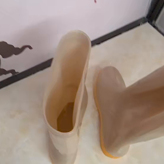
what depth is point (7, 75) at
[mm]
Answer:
589 mm
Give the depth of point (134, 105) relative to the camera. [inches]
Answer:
17.9 in
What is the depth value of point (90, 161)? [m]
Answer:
0.483 m
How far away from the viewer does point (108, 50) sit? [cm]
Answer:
69.6 cm
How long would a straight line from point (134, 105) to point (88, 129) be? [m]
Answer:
0.136 m
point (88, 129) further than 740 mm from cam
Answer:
no
